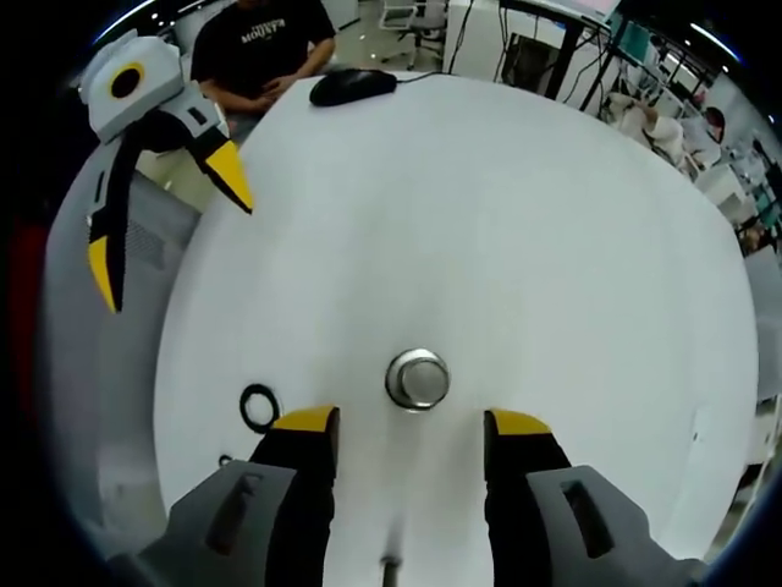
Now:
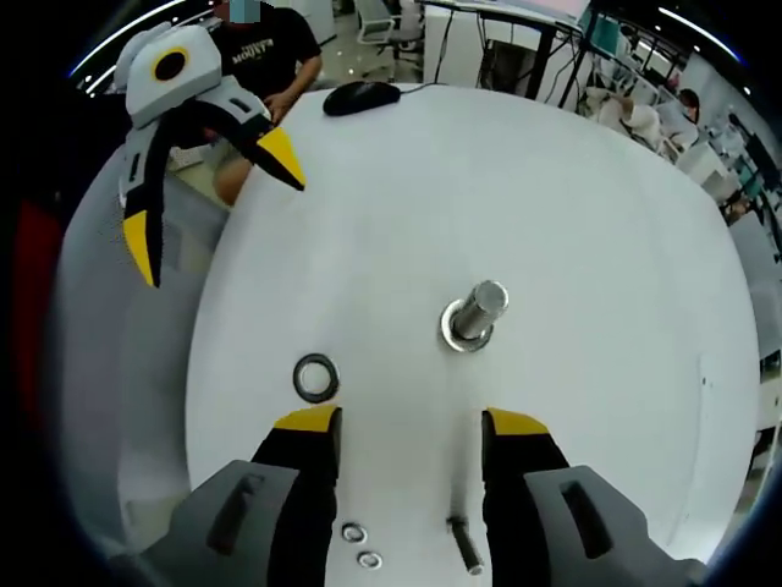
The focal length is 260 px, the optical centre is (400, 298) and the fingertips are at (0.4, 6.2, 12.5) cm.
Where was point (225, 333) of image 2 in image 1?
[187, 345]
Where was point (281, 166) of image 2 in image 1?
[228, 188]
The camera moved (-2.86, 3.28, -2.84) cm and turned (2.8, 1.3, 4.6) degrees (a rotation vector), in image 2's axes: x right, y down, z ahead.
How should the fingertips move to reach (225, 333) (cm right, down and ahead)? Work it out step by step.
Same point in image 1: (187, 345)
Lens distortion: too large to triangulate
Depth ≈ 18.2 cm
Right of the camera ≈ -14.7 cm
Down from the camera ≈ 2.9 cm
From the fingertips = (right, down, depth) − fingertips = (-14.7, 2.9, 18.2) − (0.4, 6.2, 12.5) = (-15.1, -3.3, 5.7) cm
Between the fingers? no
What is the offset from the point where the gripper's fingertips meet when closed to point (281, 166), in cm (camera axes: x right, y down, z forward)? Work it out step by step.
Same point in image 1: (228, 188)
Lens distortion: too large to triangulate
Depth ≈ 14.2 cm
Right of the camera ≈ -7.8 cm
Down from the camera ≈ -8.6 cm
From the fingertips = (right, down, depth) − fingertips = (-7.8, -8.6, 14.2) − (0.4, 6.2, 12.5) = (-8.2, -14.8, 1.7) cm
Between the fingers? no
